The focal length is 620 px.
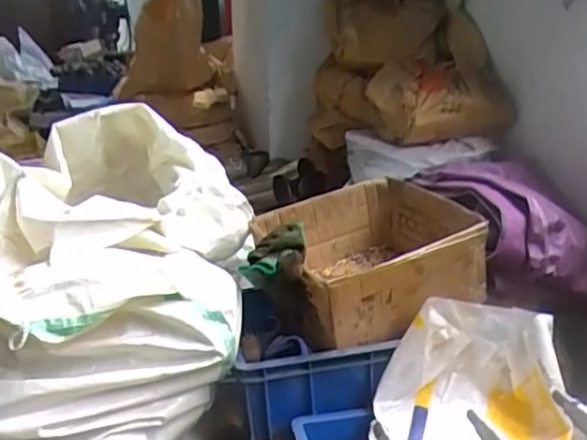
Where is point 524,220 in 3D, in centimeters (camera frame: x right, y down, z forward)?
(38.8, 0.1, 103.9)

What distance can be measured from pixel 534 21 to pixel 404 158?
1.283ft

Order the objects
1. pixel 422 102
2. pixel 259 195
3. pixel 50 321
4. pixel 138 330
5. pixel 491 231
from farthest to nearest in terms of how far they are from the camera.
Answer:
pixel 259 195 > pixel 422 102 > pixel 491 231 > pixel 138 330 > pixel 50 321

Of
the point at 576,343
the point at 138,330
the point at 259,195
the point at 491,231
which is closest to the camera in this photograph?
the point at 138,330

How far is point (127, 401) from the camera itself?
82.9 cm

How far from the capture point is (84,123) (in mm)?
1051

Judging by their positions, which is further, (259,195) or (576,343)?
(259,195)

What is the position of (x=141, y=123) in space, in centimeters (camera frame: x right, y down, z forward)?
(-25.5, -16.3, 103.7)

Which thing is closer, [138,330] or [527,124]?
[138,330]

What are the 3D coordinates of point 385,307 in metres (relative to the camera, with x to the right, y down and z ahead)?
(0.136, 0.129, 0.909)

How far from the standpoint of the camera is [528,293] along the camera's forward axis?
1089mm

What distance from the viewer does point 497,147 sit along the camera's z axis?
4.770 ft

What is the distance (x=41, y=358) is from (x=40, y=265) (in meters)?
0.130

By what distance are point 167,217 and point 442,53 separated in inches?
36.44

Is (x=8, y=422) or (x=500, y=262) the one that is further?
(x=500, y=262)

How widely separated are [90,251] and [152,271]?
0.285ft

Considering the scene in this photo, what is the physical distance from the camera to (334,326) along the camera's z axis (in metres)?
0.886

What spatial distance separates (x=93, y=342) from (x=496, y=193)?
69.6 centimetres

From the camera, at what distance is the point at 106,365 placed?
840 mm

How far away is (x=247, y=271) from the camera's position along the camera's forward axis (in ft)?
3.062

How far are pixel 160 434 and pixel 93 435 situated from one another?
9.5 centimetres

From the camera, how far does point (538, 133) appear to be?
4.459 ft

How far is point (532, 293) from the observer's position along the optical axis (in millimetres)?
1085
